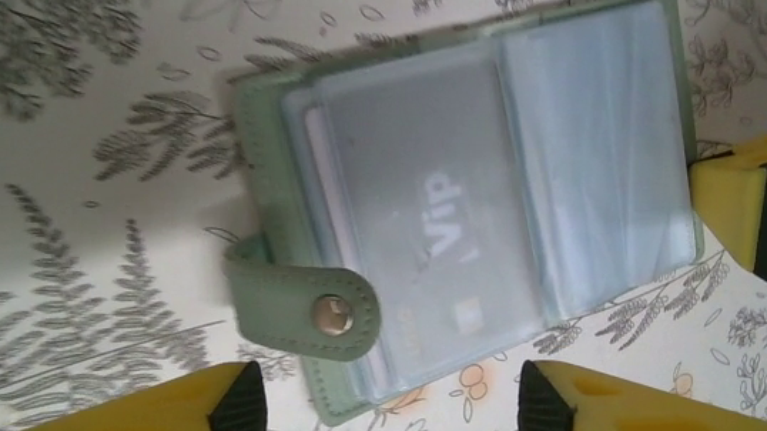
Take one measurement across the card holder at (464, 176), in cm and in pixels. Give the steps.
True span ~ 10.1 cm
Edges: (426, 36), (501, 348)
Span in pixels = sqrt((501 - 426)**2 + (348 - 36)**2) = 321 px
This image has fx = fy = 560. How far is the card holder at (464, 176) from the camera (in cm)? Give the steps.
Depth = focal length * true span / span in pixels = 560 * 10.1 / 321 = 17.6 cm
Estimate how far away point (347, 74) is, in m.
0.154
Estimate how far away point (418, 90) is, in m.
0.162
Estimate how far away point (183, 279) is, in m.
0.150
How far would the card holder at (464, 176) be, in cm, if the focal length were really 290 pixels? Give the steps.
Depth = focal length * true span / span in pixels = 290 * 10.1 / 321 = 9.1 cm
